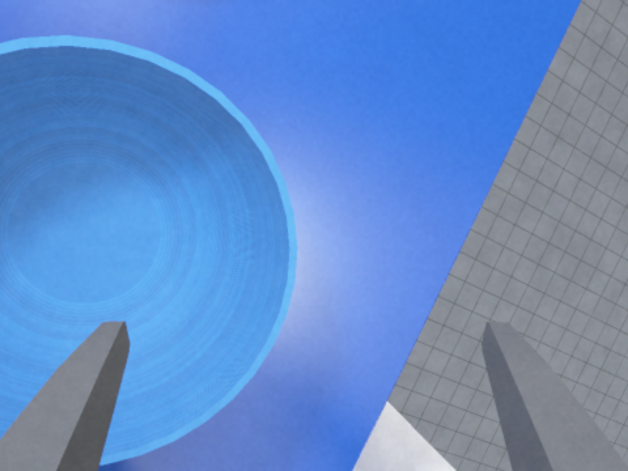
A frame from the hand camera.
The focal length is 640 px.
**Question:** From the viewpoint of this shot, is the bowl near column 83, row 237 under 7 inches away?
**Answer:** no

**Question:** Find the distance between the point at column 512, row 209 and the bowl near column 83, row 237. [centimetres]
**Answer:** about 97.4 centimetres

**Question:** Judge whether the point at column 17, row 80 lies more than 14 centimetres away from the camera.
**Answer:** yes

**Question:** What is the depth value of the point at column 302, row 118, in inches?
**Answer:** about 11.1 inches

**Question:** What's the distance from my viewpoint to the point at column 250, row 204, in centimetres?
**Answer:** about 24.8 centimetres

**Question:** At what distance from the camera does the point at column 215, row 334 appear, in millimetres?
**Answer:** about 258 millimetres

